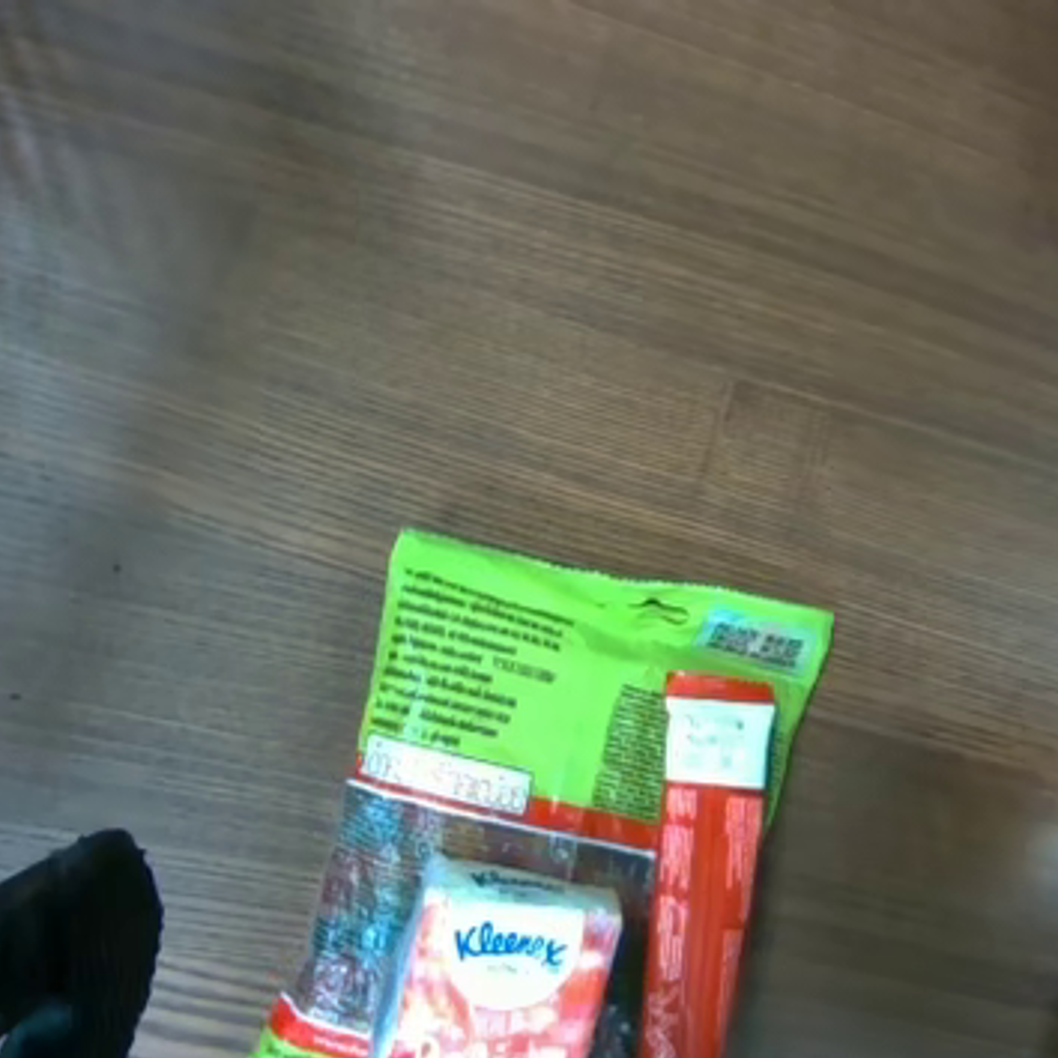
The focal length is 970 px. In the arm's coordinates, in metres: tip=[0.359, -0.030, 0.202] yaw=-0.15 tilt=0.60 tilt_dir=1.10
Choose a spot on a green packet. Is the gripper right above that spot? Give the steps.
Green packet: pixel (533, 647)
Spot straight below the gripper: (499, 725)
Error right in the image ≈ 0.010 m
Error up in the image ≈ 0.023 m
Image right, in the arm's axes = (cos(yaw), sin(yaw)) = (cos(-0.15), sin(-0.15)) = (0.989, -0.149)
Image up, in the arm's axes = (-sin(yaw), cos(yaw)) = (0.149, 0.989)
Move = error right * image right + error up * image up = 0.010 * (0.989, -0.149) + 0.023 * (0.149, 0.989) = (0.013, 0.021) m
Goal = tip + move = (0.359, -0.030) + (0.013, 0.021) = (0.372, -0.009) m
Distance to move = sqrt(0.013^2 + 0.021^2) = 0.025 m
Lined up (within 0.02 m)? 0.025 >= 0.02, so no
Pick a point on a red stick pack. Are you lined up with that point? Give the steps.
Red stick pack: pixel (706, 838)
Spot straight below the gripper: (499, 725)
Error right in the image ≈ 0.060 m
Error up in the image ≈ -0.031 m
Image right, in the arm's axes = (cos(yaw), sin(yaw)) = (cos(-0.15), sin(-0.15)) = (0.989, -0.149)
Image up, in the arm's axes = (-sin(yaw), cos(yaw)) = (0.149, 0.989)
Move = error right * image right + error up * image up = 0.060 * (0.989, -0.149) + (-0.031) * (0.149, 0.989) = (0.055, -0.040) m
Goal = tip + move = (0.359, -0.030) + (0.055, -0.040) = (0.414, -0.070) m
Distance to move = sqrt(0.055^2 + (-0.040)^2) = 0.068 m
Lined up (within 0.02 m)? 0.068 >= 0.02, so no
